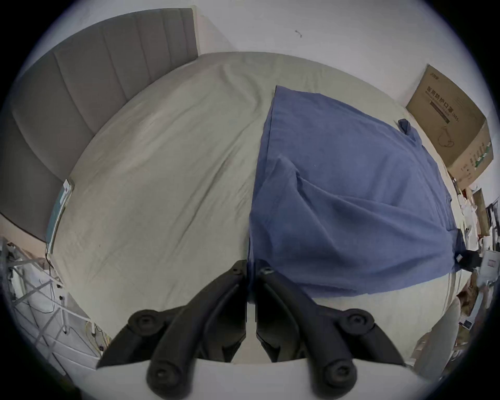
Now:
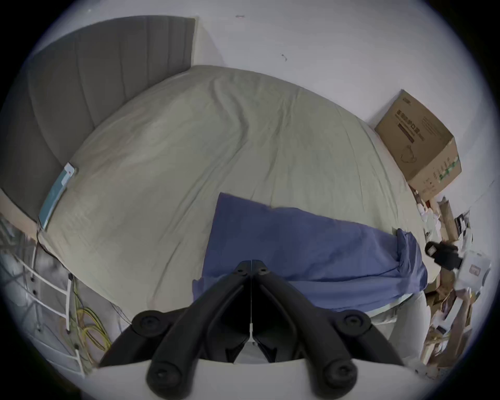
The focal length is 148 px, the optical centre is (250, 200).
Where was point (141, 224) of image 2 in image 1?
[130, 251]
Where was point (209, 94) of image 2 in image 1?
[218, 77]
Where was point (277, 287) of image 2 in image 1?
on the gripper
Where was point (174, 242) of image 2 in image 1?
[167, 279]
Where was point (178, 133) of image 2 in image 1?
[178, 124]
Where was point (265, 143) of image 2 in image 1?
[293, 125]
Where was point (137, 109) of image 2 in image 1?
[137, 106]
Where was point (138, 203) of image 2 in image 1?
[126, 222]
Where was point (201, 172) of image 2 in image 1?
[204, 172]
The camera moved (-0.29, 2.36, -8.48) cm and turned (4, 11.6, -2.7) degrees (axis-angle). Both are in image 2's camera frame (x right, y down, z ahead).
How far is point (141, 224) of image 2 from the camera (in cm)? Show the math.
In image 1: (130, 251)
Lens distortion: too large to triangulate
Estimated depth ≈ 17.5 cm
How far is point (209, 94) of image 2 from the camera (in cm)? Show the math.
In image 1: (218, 77)
Lens distortion: too large to triangulate
Estimated depth ≈ 40.5 cm
